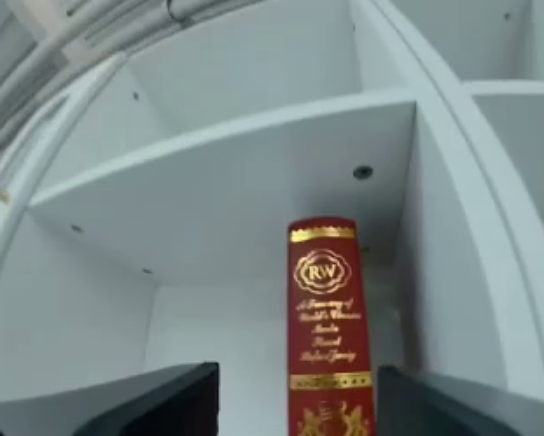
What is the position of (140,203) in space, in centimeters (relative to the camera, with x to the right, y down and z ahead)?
(-12.2, -1.4, 23.4)

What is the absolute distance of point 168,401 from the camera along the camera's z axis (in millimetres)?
58

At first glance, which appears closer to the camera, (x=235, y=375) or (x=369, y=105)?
(x=369, y=105)

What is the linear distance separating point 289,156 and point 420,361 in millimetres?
192

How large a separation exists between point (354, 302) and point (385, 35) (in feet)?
0.683

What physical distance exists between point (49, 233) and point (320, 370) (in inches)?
12.95

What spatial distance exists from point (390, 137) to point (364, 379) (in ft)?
0.481

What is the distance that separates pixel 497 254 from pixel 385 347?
21.7 centimetres

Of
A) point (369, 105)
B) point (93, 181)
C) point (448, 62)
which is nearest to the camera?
point (369, 105)

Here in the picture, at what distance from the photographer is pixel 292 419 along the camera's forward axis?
124 mm

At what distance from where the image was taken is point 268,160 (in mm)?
184

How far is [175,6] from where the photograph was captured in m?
0.800

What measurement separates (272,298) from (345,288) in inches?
7.73

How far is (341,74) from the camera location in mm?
400

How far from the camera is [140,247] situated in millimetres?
305

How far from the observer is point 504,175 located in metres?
0.093

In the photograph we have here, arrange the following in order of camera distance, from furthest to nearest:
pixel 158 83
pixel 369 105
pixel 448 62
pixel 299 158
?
1. pixel 158 83
2. pixel 448 62
3. pixel 299 158
4. pixel 369 105

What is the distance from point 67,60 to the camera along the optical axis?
97.5 centimetres

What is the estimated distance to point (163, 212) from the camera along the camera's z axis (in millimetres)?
243

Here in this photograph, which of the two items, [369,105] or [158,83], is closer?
[369,105]

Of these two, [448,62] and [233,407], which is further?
[448,62]

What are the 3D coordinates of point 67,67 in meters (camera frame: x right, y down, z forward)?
(-0.944, -0.707, 0.983)

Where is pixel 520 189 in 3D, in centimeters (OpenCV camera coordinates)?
(10.6, -1.4, 8.7)
